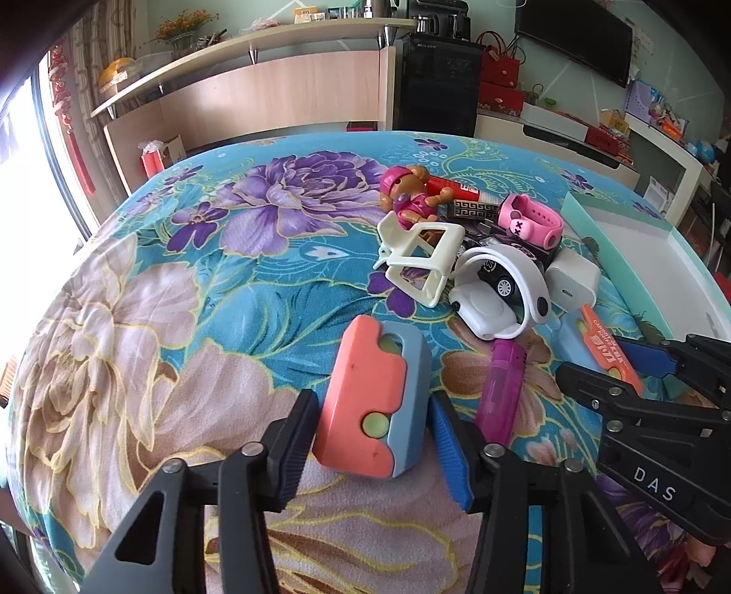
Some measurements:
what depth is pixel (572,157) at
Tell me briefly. It's 104.8 cm away.
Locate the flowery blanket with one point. (191,283)
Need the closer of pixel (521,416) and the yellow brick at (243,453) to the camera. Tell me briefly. I don't see any yellow brick in this image.
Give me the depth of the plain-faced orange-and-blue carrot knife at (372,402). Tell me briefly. Depth: 10.6 cm.
